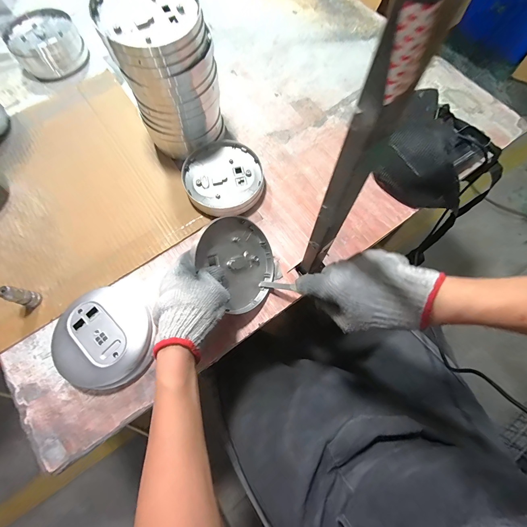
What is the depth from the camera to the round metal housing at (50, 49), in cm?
59.7
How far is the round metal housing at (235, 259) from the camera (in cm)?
41.9
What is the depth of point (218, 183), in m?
0.487
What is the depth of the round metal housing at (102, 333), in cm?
40.7
